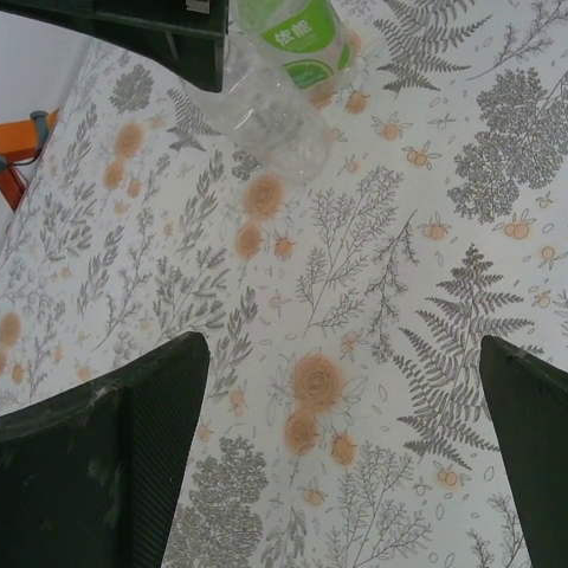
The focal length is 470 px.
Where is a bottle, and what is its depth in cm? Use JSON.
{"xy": [259, 111], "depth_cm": 30.8}
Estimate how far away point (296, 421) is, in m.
0.380
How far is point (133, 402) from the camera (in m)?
0.099
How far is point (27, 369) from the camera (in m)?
0.518
